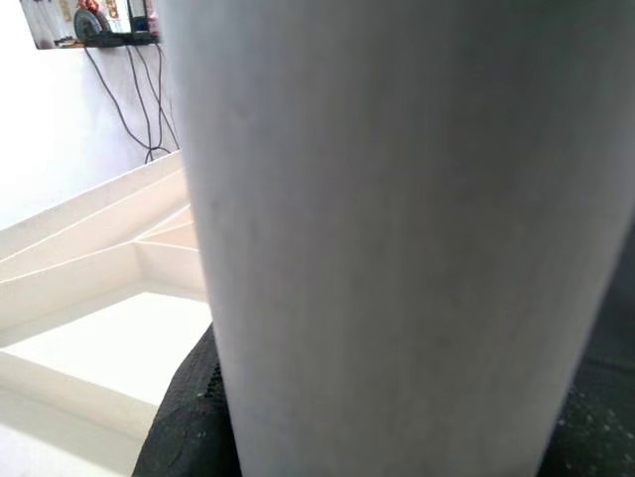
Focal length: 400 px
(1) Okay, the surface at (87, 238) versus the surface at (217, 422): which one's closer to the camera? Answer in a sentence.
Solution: Depth-wise, of the surface at (87, 238) and the surface at (217, 422), the nearer is the surface at (217, 422).
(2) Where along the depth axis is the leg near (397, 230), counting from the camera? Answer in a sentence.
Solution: The camera's distance to the leg near (397, 230) comes out to 4.3 centimetres.
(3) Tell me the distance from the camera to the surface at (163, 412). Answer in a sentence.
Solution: The distance between the lens and the surface at (163, 412) is 6.4 centimetres.
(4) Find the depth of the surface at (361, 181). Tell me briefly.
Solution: The surface at (361, 181) sits 4.2 centimetres from the camera.
